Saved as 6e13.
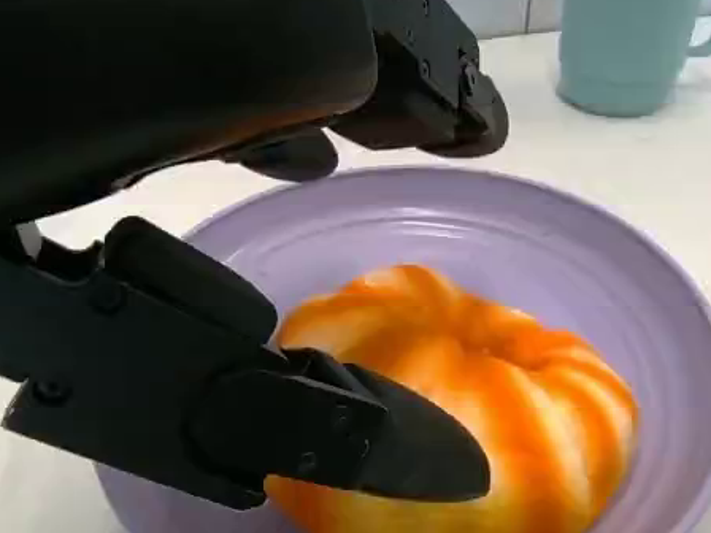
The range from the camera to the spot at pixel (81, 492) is 197 millimetres.
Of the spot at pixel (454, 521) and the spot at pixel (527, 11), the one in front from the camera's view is the spot at pixel (454, 521).
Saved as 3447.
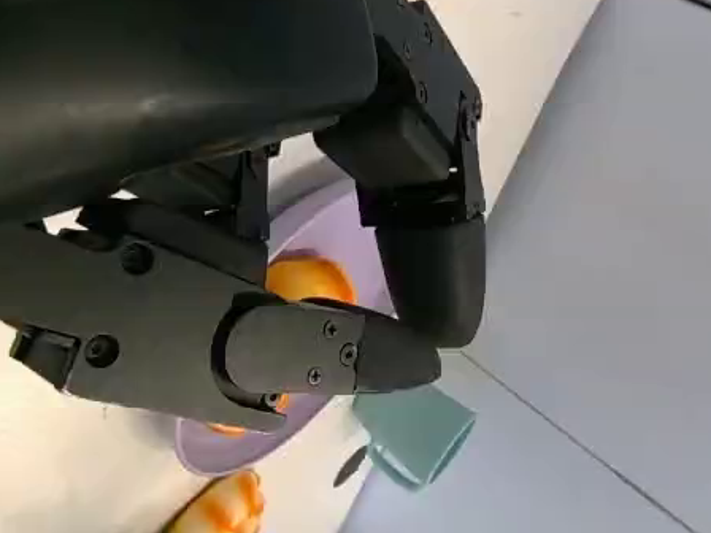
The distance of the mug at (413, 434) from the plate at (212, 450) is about 229 millimetres.
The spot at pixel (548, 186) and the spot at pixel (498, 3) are 223 millimetres apart.
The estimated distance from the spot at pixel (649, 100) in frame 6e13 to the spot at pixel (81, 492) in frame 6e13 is 336 millimetres.
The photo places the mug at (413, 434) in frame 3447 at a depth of 531 millimetres.
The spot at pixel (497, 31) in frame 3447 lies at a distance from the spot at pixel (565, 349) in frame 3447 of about 316 millimetres.
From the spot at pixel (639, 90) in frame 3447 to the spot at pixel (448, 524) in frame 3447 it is 504 millimetres.
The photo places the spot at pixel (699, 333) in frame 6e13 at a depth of 187 millimetres.
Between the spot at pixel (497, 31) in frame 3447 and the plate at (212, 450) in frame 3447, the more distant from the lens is the spot at pixel (497, 31) in frame 3447.
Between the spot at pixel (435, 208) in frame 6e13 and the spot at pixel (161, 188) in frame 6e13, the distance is 154 millimetres.
